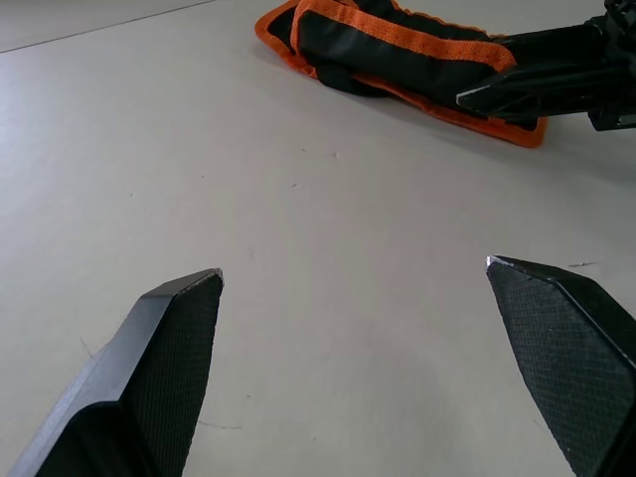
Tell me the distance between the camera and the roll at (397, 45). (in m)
0.231 m

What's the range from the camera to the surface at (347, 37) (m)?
0.243 m

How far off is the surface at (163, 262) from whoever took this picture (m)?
0.164 m

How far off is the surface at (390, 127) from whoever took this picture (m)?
0.241 m

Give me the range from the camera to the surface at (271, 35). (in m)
0.273 m

